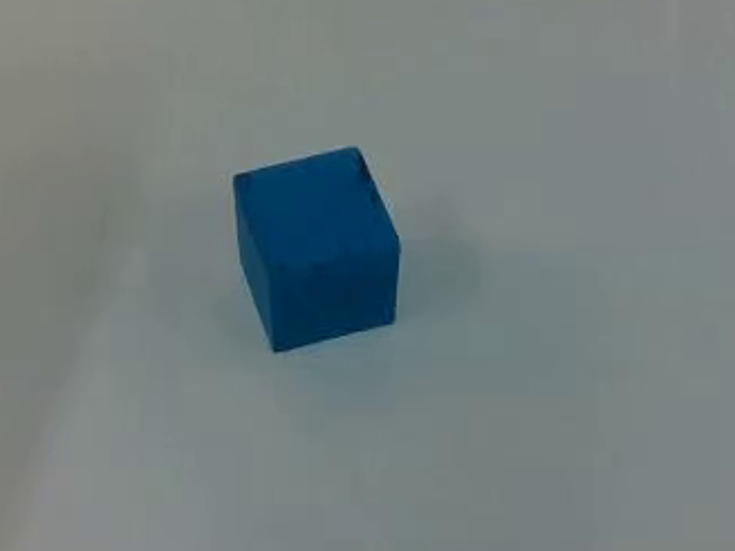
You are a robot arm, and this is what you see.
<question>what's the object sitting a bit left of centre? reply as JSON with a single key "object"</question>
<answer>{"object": "blue cube"}</answer>
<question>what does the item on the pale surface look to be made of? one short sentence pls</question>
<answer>It looks like painted wood, though the image is too soft to be certain.</answer>
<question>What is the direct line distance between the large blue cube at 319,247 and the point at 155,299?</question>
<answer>The estimated distance from the point at 155,299 to the large blue cube at 319,247 is 84 mm.</answer>
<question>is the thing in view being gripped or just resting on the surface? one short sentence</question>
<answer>It's resting on the surface with nothing gripping it.</answer>
